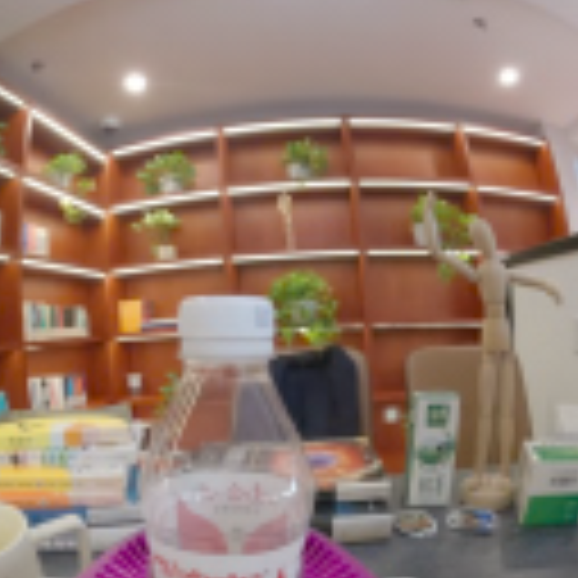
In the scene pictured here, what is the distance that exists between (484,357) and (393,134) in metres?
2.46

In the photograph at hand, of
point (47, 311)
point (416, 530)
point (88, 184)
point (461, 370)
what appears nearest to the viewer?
point (416, 530)

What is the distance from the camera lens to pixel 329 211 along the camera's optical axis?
249.1cm

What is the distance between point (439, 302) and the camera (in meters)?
2.42

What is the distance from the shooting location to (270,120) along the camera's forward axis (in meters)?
2.42

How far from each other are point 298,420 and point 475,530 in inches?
27.73

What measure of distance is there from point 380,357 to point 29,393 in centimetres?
197.8

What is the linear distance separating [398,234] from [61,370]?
7.335ft

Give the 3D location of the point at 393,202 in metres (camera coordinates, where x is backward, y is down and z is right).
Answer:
(-2.486, -0.575, 0.685)

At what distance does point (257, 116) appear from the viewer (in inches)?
96.99

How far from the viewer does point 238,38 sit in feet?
5.77

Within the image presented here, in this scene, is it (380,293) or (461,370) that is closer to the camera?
(461,370)

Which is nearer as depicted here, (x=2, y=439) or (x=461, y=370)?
(x=2, y=439)

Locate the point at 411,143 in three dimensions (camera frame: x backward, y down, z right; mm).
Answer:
(-2541, -1033, 873)

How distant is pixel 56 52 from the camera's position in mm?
1512

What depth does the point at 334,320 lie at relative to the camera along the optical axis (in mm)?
2241

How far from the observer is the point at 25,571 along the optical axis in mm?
131

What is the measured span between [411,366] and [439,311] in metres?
1.52

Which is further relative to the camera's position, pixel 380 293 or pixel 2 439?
pixel 380 293

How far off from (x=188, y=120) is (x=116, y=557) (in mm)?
2727

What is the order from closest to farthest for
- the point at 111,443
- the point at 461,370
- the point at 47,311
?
the point at 111,443, the point at 461,370, the point at 47,311

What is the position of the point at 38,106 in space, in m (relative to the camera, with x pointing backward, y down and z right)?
(-1.684, -1.081, -1.267)

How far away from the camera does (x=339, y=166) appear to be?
251.6 cm
